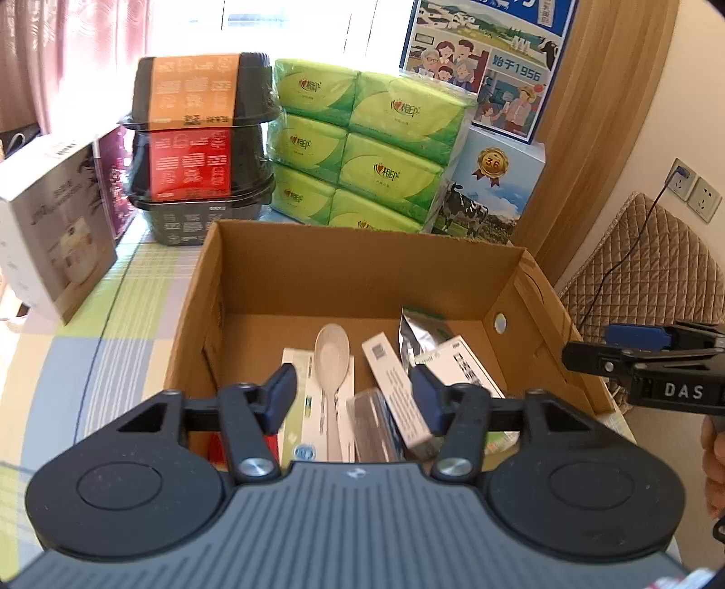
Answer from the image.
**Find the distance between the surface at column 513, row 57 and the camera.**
352 millimeters.

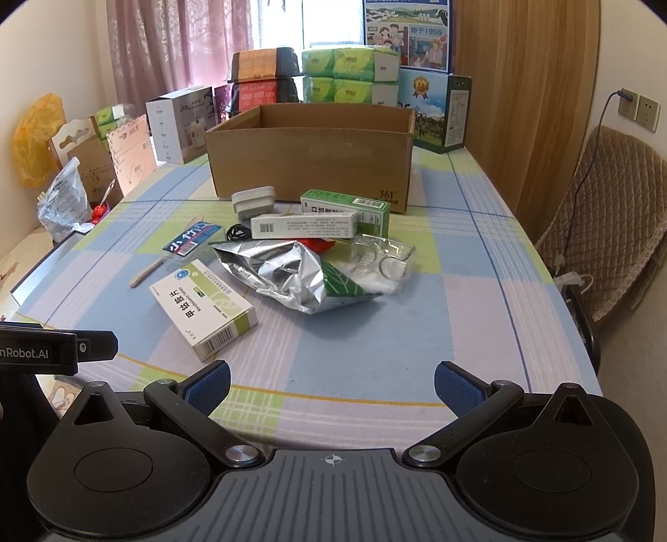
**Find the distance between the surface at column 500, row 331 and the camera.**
290 millimeters.

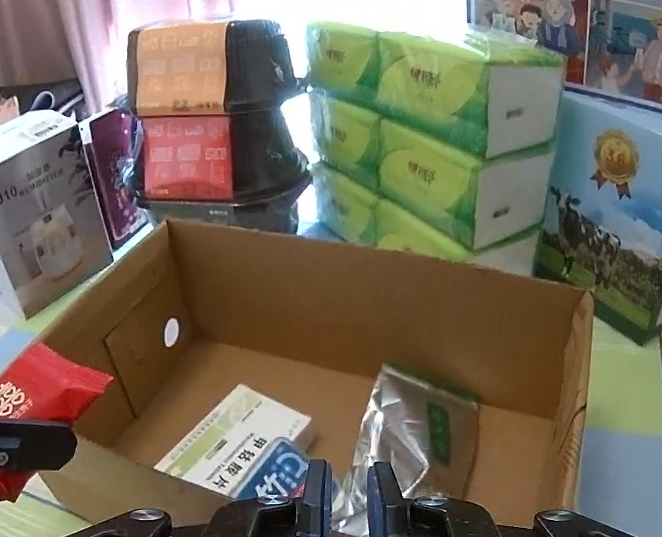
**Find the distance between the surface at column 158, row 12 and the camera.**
1439 millimeters.

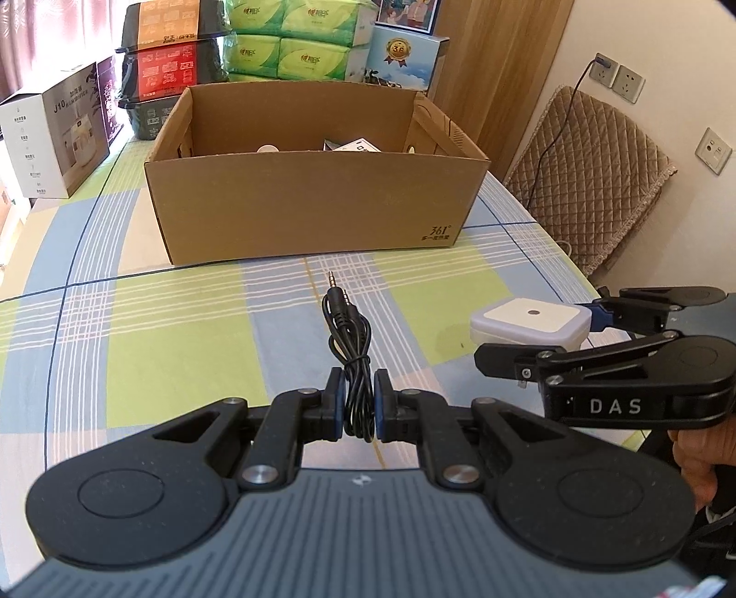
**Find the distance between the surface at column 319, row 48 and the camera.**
451 millimeters.

